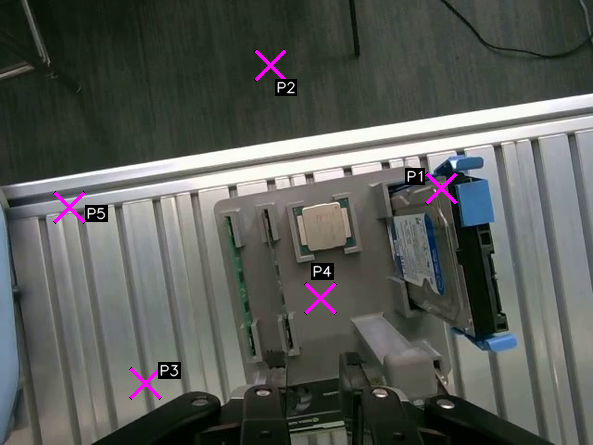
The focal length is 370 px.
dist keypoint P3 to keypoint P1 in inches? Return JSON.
{"estimate_in": 13.3}
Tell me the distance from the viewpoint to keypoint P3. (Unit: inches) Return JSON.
{"estimate_in": 14.6}
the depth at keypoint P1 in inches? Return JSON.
{"estimate_in": 8.9}
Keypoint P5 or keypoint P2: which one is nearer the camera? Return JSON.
{"estimate": "keypoint P5"}
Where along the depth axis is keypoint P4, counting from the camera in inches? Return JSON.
{"estimate_in": 14.4}
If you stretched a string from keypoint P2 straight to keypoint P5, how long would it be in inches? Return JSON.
{"estimate_in": 40.3}
